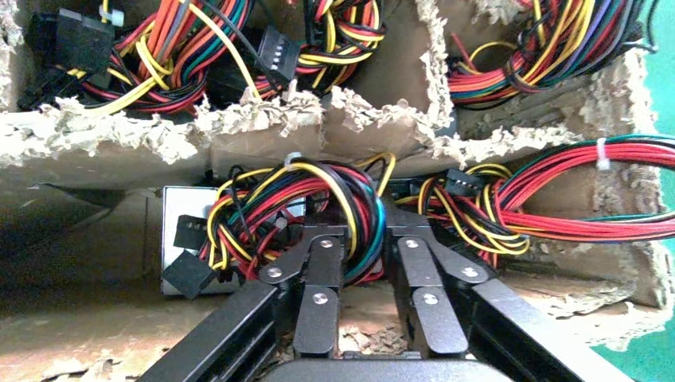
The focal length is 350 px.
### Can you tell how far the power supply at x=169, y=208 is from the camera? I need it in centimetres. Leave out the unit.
18.4

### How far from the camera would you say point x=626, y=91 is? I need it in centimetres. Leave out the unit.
18.3

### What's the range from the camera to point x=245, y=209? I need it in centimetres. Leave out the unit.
16.4

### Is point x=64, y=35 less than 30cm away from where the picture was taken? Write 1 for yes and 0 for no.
1

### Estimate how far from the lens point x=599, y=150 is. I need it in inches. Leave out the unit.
7.1

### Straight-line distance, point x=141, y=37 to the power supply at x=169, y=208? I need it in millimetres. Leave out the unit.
88

